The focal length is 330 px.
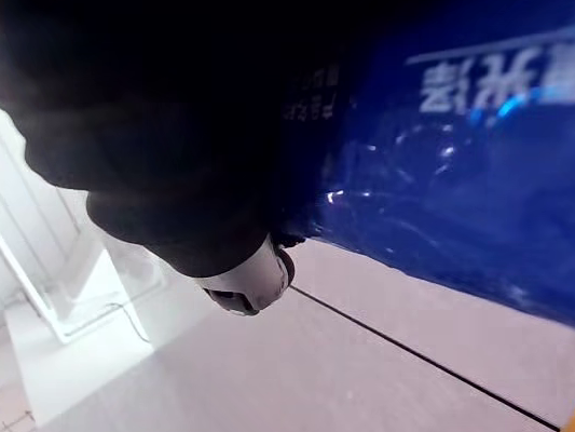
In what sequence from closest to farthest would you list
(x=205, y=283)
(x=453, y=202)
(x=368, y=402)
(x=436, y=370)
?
(x=453, y=202)
(x=205, y=283)
(x=436, y=370)
(x=368, y=402)

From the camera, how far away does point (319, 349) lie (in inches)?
20.18

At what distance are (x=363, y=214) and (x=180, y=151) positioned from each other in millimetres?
38

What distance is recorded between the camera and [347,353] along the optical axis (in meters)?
0.47

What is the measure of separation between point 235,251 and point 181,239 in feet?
0.05

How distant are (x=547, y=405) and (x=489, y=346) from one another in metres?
0.07

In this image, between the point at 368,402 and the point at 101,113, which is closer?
the point at 101,113

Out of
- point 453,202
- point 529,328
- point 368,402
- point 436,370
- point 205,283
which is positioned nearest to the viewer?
point 453,202

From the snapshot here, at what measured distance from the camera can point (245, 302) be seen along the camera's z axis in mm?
97

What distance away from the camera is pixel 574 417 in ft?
0.56

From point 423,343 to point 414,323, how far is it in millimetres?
25

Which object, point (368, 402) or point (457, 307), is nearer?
point (457, 307)

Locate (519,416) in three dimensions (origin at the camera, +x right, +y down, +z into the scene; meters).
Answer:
(0.221, 0.192, 0.311)

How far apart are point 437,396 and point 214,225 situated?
0.41 m

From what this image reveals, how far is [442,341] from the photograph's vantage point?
13.45 inches

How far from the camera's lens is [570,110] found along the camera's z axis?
4.2 centimetres

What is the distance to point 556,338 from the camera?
0.860 feet

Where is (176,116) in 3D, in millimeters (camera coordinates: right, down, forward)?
(-21, -19, 62)

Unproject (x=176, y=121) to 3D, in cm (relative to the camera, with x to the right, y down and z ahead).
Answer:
(-2.1, -1.8, 6.2)

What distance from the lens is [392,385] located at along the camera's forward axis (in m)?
0.42

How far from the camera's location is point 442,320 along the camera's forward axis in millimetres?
332

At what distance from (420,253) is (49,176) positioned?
0.07 metres

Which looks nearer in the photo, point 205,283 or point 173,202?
point 173,202
